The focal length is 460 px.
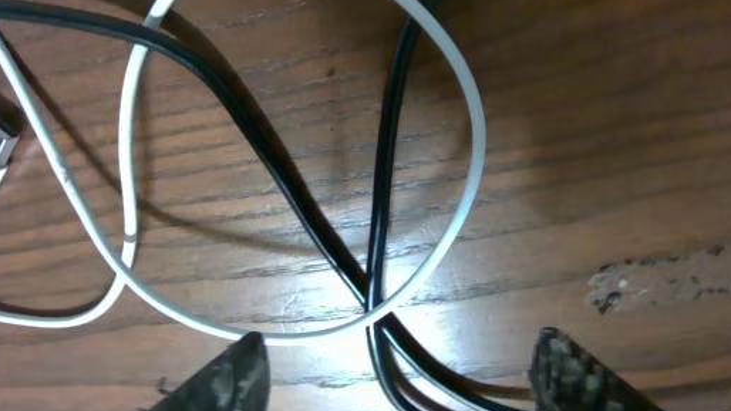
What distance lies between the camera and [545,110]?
0.361 ft

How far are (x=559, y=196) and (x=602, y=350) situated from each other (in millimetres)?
52

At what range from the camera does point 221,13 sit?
4.41 inches

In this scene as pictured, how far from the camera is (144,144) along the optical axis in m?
0.127

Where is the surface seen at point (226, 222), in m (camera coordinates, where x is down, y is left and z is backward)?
(0.005, 0.039, -0.132)

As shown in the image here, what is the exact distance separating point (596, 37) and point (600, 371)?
0.074 meters

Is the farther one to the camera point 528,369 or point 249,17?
point 528,369

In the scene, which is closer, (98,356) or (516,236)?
(516,236)

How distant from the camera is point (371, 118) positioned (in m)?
0.116

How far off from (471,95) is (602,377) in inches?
2.65

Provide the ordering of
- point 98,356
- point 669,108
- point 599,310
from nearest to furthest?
point 669,108, point 599,310, point 98,356

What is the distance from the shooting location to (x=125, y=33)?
11.4cm

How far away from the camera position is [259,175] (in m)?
0.126

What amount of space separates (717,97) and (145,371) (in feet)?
0.602

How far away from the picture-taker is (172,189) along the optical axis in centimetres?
13.1

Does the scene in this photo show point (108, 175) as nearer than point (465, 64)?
No

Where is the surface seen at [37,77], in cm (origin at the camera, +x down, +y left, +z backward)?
(-3.3, 8.4, -12.4)

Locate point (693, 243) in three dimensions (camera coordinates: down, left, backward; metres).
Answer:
(0.010, -0.087, -0.117)

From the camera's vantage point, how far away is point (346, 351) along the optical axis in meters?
0.143

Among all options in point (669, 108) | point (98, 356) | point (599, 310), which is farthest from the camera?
point (98, 356)

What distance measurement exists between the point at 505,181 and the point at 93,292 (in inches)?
5.06

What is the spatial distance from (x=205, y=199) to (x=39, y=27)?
57 millimetres

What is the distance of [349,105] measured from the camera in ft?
0.380
